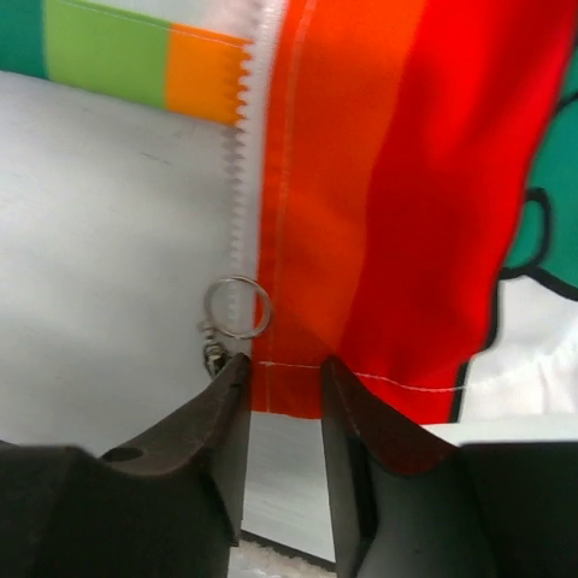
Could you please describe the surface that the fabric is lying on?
The fabric is lying on a smooth, pale grey or whitish surface.

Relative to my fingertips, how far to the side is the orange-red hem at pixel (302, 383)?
0.005 metres to the right

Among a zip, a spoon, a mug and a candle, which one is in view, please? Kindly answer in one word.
Zip

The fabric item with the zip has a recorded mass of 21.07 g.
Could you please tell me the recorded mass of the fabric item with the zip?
The recorded mass of the fabric item with the zip is 21.07 g.

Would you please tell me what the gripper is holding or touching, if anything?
The gripper's fingers are at the bottom corner of the orange and red fabric, on either side of part of its lower edge.

